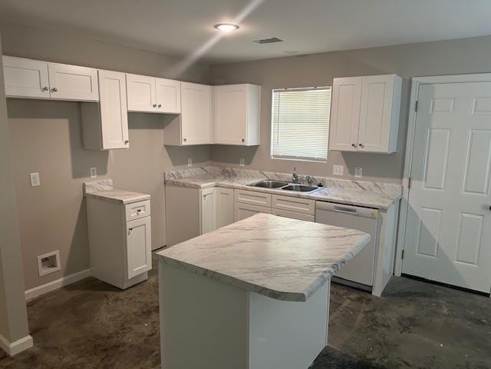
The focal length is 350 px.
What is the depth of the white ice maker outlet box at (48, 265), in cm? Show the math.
Opposite edges: (38, 266), (60, 259)
Physical size ~ 23.2 cm
Apparent size = sqrt((60 - 38)**2 + (266 - 259)**2) = 23 px
Distance = focal length * physical size / apparent size = 350 * 23.2 / 23 = 353.0 cm
